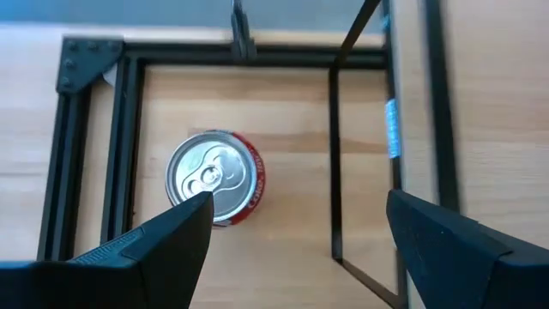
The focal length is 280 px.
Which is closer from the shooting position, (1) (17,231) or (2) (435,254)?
(2) (435,254)

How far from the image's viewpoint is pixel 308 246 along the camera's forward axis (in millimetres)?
282

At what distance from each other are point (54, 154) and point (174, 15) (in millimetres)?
188

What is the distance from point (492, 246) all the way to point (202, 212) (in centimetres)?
8.0

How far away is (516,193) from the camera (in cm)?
14.7

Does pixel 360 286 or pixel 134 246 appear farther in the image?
pixel 360 286

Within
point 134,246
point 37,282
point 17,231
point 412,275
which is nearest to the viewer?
point 37,282

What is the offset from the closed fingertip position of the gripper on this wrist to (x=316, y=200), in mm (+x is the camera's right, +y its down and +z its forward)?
(32, 26, 180)

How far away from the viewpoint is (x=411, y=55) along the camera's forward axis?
15.0 cm

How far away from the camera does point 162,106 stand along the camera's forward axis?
29.7 cm

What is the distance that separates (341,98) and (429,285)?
0.248 m

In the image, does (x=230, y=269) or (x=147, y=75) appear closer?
(x=230, y=269)

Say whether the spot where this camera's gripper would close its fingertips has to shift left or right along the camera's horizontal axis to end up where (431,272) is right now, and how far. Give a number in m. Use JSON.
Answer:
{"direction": "right", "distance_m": 0.035}

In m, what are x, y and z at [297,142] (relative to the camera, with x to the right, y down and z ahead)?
(0.022, -0.015, 0.297)

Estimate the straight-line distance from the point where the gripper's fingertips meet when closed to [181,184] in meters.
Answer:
0.091

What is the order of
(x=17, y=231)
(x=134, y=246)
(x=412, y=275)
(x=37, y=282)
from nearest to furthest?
1. (x=37, y=282)
2. (x=134, y=246)
3. (x=412, y=275)
4. (x=17, y=231)

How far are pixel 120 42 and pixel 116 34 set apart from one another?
18 millimetres

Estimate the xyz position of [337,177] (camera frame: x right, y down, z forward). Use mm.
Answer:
(65, 22, 294)

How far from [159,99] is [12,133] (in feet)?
0.498

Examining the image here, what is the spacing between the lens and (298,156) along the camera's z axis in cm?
29.5

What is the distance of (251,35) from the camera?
0.298 meters

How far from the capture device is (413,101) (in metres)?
0.147

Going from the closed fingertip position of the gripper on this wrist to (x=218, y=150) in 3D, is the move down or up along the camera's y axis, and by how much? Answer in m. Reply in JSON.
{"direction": "up", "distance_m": 0.023}

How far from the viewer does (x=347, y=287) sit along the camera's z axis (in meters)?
0.278

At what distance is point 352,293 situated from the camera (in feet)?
0.911

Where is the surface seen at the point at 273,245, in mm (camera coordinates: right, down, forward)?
(-3, 89, 281)

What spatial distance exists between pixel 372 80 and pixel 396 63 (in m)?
0.169
